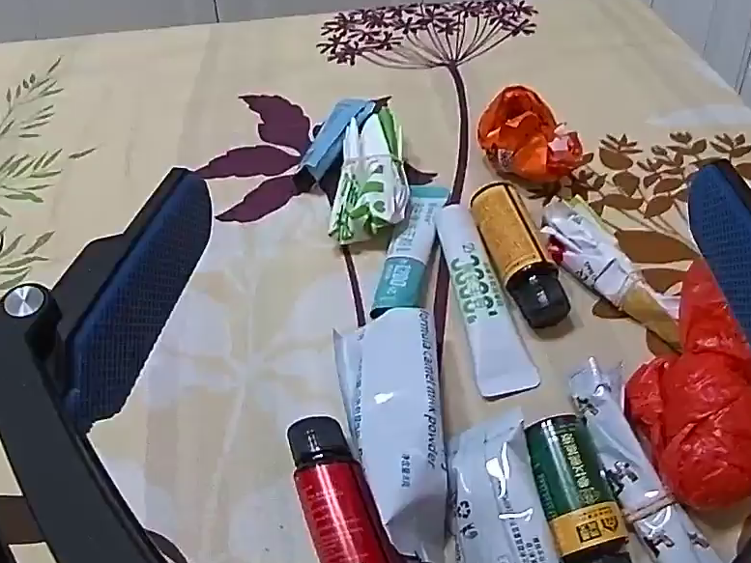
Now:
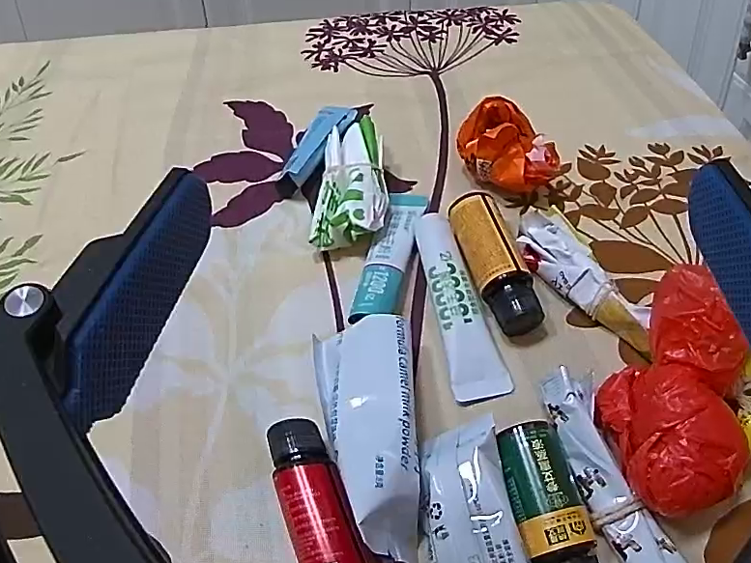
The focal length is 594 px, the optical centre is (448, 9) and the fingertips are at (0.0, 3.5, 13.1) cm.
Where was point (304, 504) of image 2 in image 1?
[327, 504]
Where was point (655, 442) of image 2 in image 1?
[688, 434]
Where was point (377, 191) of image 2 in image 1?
[397, 183]
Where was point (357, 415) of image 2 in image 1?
[381, 412]
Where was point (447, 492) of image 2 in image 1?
[475, 489]
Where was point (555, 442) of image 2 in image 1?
[585, 436]
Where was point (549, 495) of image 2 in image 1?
[580, 491]
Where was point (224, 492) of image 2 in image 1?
[243, 493]
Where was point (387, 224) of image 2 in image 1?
[408, 216]
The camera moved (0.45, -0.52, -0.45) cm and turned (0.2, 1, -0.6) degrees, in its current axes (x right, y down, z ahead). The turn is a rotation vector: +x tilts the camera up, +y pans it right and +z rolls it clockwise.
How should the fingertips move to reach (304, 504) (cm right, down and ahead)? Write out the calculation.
In image 1: (327, 504)
Lens distortion: too large to triangulate
Depth by eye ≈ 13.6 cm
Right of the camera ≈ -4.6 cm
Down from the camera ≈ 15.9 cm
Offset = (right, down, depth) - fingertips = (-4.6, 15.9, 13.6) - (0.0, 3.5, 13.1) = (-4.6, 12.4, 0.5) cm
Between the fingers? no
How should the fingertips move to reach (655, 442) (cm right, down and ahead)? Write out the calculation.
In image 1: (688, 434)
Lens distortion: too large to triangulate
Depth by eye ≈ 14.5 cm
Right of the camera ≈ 6.7 cm
Down from the camera ≈ 14.0 cm
Offset = (right, down, depth) - fingertips = (6.7, 14.0, 14.5) - (0.0, 3.5, 13.1) = (6.7, 10.5, 1.4) cm
Between the fingers? no
